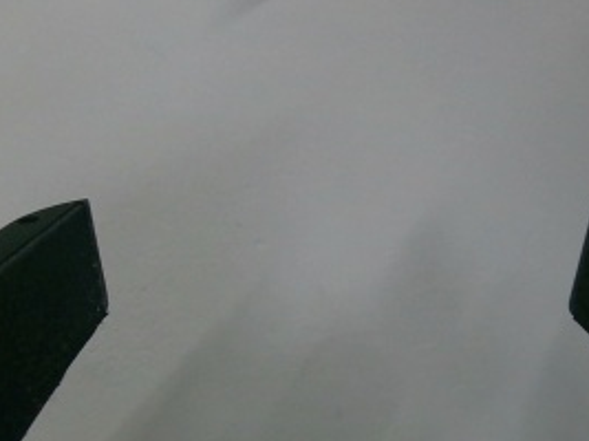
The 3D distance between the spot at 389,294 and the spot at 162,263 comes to 7.0 centimetres.
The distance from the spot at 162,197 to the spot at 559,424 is 13.5 centimetres.
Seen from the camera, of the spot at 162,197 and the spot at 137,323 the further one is the spot at 162,197.
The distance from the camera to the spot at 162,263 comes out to 14.8 centimetres.
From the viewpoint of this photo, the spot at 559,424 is 12.3 centimetres away.
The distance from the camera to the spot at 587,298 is 8.6 centimetres.
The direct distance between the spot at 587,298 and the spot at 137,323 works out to 11.3 centimetres.
